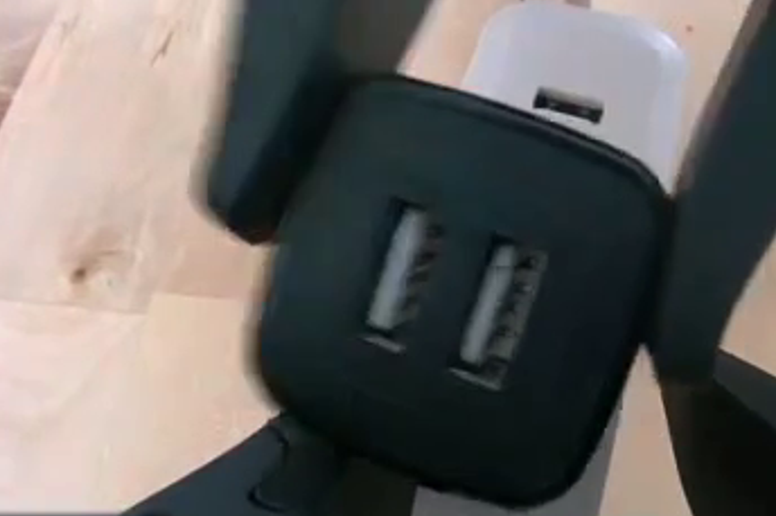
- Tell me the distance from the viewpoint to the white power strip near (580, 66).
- 137 millimetres.
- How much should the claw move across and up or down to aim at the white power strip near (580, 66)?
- That's 8 millimetres to the right and 40 millimetres up.
